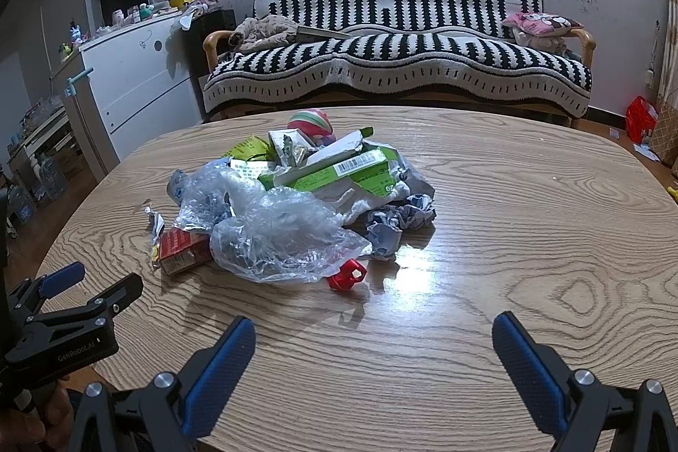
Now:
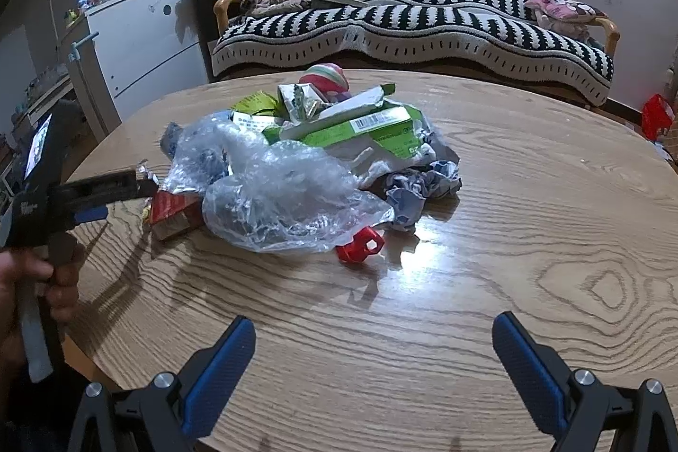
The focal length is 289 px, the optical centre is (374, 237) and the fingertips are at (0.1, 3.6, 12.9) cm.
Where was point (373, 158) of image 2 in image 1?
[354, 198]
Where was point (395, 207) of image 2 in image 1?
[374, 241]
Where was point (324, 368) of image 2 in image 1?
[320, 380]
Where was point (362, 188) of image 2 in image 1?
[346, 225]
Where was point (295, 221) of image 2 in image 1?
[288, 255]
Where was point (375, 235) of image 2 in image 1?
[358, 265]
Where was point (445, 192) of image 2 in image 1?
[421, 223]
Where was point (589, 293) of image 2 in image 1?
[559, 302]
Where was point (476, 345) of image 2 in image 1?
[451, 354]
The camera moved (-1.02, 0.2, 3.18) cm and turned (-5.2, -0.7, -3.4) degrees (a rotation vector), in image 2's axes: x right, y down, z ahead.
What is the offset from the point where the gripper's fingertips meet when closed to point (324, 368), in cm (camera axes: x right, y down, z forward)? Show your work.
Same point in image 1: (320, 380)
Lens distortion: too large to triangulate
Estimated depth ≈ 15.3 cm
Right of the camera ≈ -2.9 cm
Down from the camera ≈ 7.6 cm
From the fingertips = (right, down, depth) − fingertips = (-2.9, 7.6, 15.3) − (0.1, 3.6, 12.9) = (-3.0, 4.0, 2.4) cm
Between the fingers? no
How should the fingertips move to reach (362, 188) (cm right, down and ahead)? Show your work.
Same point in image 1: (346, 225)
Lens distortion: small
With the camera's turn undone = (346, 225) rotated by (5.2, 0.7, 3.4) degrees = (351, 197)
Shift in x = 351 − 362 = -11 px
Pixels from centre = 351 − 374 = -23 px
Depth = (focal length × move right − pixels from centre × move ahead) / shift = (289 × (-1.02) − (-23) × 3.18) / (-11) = (-294.78 − (-73.14)) / (-11) = -221.64 / (-11) = 20.1 cm
Right of the camera = (x − centre x) × depth / focal length = (362 − 374) × 20.1 / 289 = -0.8 cm
Down from the camera = (y − centre y) × depth / focal length = (188 − 237) × 20.1 / 289 = -3.4 cm
From the fingertips = (right, down, depth) − fingertips = (-0.8, -3.4, 20.1) − (0.1, 3.6, 12.9) = (-0.9, -7.0, 7.2) cm
Between the fingers? no
